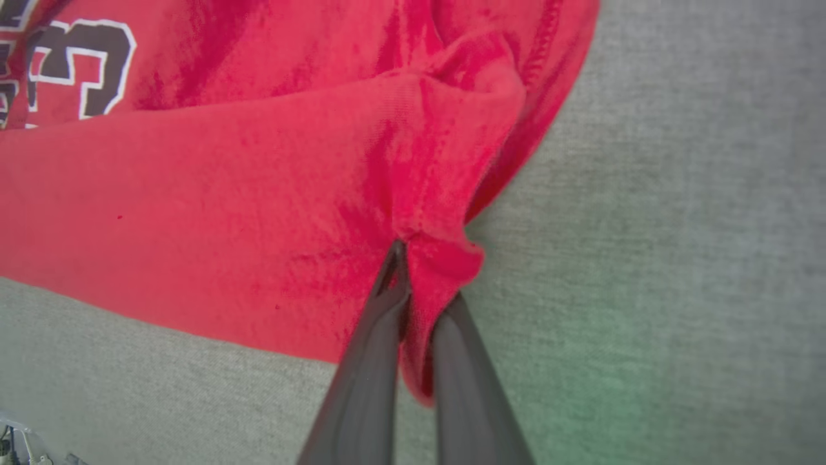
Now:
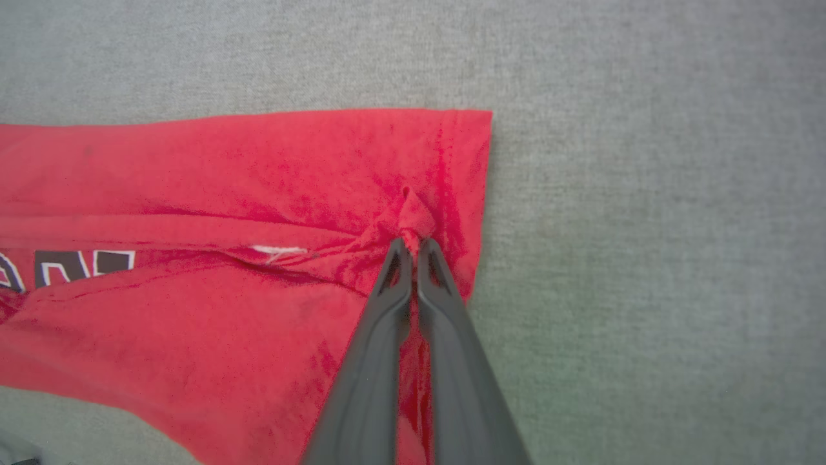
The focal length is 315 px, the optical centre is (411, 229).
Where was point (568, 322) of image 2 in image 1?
[631, 414]
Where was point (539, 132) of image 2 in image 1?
[621, 160]
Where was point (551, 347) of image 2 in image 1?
[605, 439]
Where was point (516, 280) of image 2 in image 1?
[570, 358]
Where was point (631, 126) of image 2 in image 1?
[757, 159]
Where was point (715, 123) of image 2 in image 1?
out of view
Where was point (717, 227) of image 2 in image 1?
out of view
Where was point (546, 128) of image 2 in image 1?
[633, 154]
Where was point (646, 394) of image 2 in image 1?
out of view
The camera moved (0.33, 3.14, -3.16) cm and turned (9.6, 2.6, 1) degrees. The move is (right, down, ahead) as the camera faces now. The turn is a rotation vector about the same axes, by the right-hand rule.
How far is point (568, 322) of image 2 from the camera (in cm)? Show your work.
Same point in image 1: (631, 414)
Lens distortion: too large to triangulate
Depth by eye: about 10.9 cm
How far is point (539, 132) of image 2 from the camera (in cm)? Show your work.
Same point in image 1: (621, 160)
Lens distortion: small
Corrected for the turn = (621, 160) rotated by (-9.6, -2.6, -1) degrees = (596, 212)
Shift in y = 212 - 132 = 80 px
Pixels from centre = 212 - 229 = -17 px
Depth = (focal length * move down - pixels from centre * move ahead) / shift = (315 * 3.14 - (-17) * (-3.16)) / 80 = (989.1 - 53.72) / 80 = 935.38 / 80 = 11.7 cm
